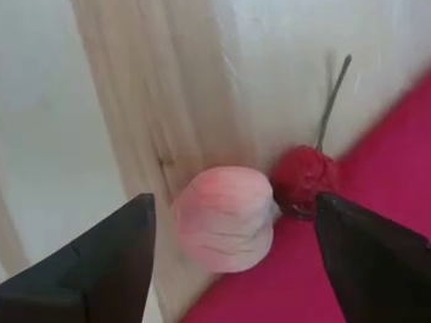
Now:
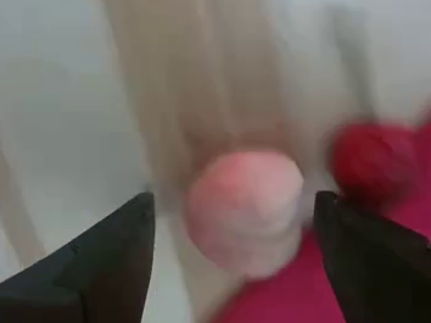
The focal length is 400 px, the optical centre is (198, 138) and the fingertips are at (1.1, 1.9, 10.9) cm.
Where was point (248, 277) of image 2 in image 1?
[224, 272]
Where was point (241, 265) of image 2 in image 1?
[218, 261]
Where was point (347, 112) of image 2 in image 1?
[288, 139]
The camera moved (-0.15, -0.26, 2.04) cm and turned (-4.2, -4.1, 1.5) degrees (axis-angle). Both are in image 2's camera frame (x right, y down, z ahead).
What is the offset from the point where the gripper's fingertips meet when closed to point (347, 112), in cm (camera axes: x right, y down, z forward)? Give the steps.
In image 1: (288, 139)
Lens distortion: small
Without the rotation = (288, 139) rotated by (4.2, 4.1, -1.5) degrees = (319, 107)
Parallax in x = 319 - 347 = -28 px
Pixels from centre = 319 - 198 = 121 px
Depth = (focal length × move right - pixels from centre × move ahead) / parallax = (400 × (-0.15) - 121 × 2.04) / (-28) = (-60 - 246.84) / (-28) = -306.84 / (-28) = 11.0 cm
Right of the camera = (x - centre x) × depth / focal length = (347 - 198) × 11.0 / 400 = 4.1 cm
Down from the camera = (y - centre y) × depth / focal length = (112 - 138) × 11.0 / 400 = -0.7 cm
Offset = (right, down, depth) - fingertips = (4.1, -0.7, 11.0) - (1.1, 1.9, 10.9) = (3.0, -2.6, 0.1) cm
Between the fingers? no
